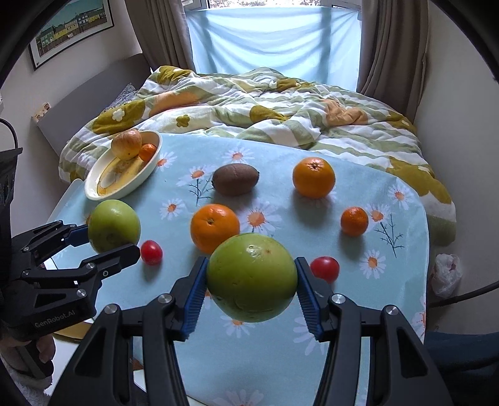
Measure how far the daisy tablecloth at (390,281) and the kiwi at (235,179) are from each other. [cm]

24.4 cm

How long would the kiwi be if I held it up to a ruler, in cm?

6.6 cm

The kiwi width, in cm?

4.6 cm

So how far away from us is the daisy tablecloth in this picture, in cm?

18.1 cm

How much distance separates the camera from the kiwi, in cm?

25.2 cm

